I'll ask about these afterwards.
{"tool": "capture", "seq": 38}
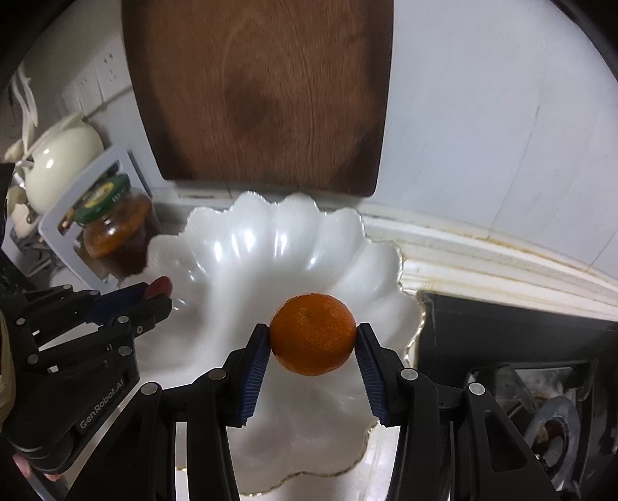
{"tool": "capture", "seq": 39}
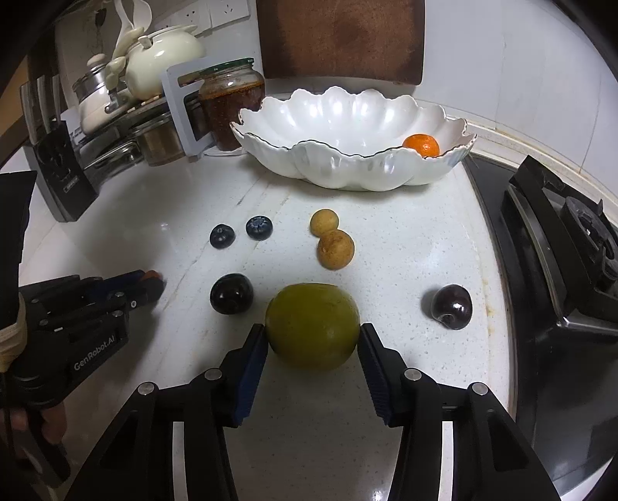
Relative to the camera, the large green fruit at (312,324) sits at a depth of 10 cm.
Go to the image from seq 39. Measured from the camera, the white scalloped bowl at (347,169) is 17 cm away.
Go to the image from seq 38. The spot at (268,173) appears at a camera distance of 22 cm.
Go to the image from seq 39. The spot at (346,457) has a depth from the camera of 9 cm.
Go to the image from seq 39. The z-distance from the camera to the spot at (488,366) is 11 cm.
